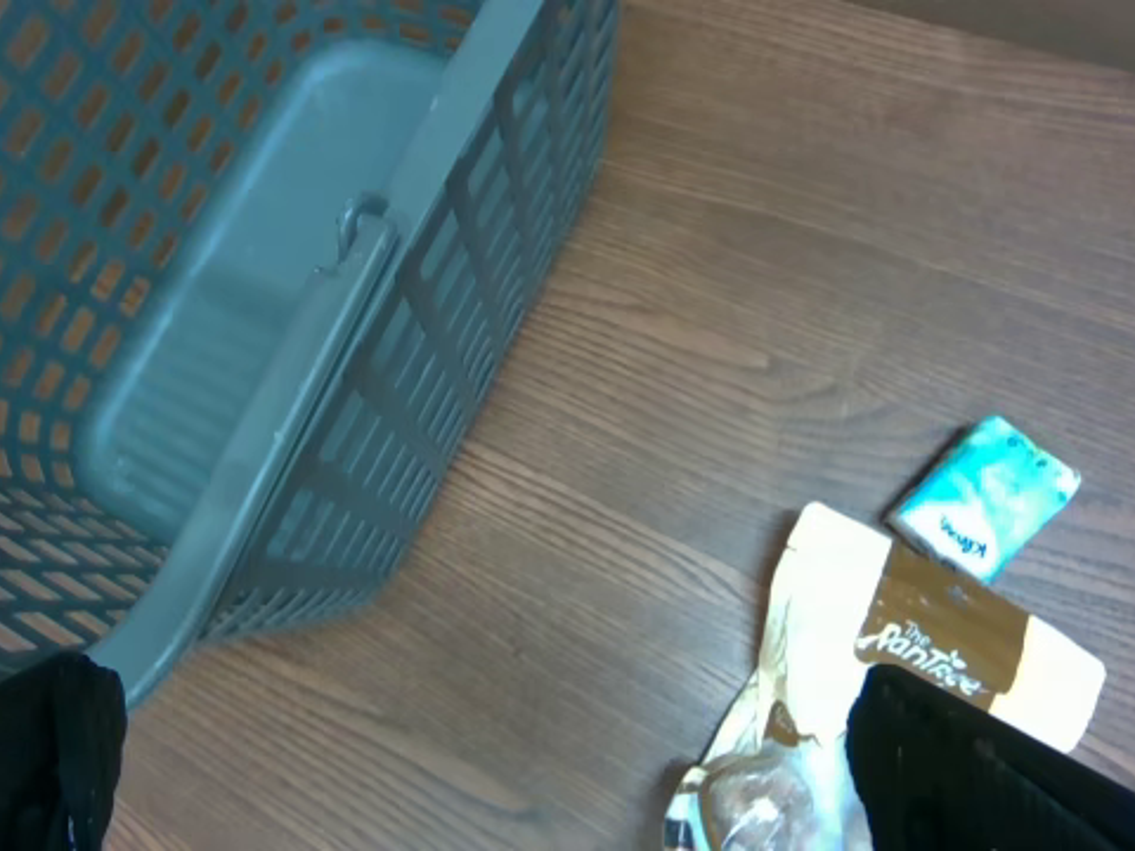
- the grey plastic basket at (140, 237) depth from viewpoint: 47.2 cm
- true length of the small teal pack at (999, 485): 7.6 cm
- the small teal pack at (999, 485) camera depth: 37.7 cm
